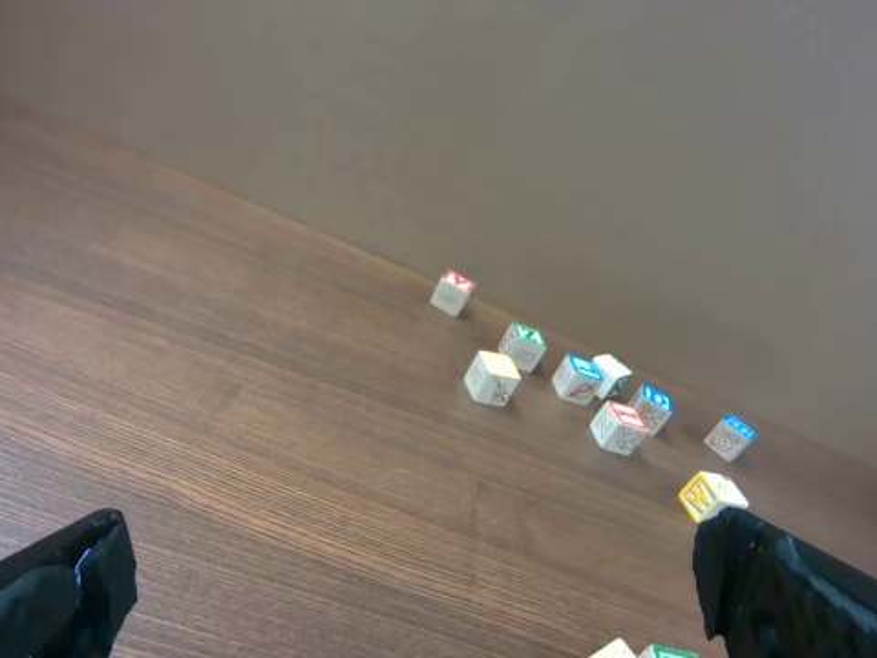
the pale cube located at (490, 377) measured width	4 cm
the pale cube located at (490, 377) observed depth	46 cm
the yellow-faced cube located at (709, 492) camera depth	45 cm
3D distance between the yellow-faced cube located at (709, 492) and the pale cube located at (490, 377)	19 cm
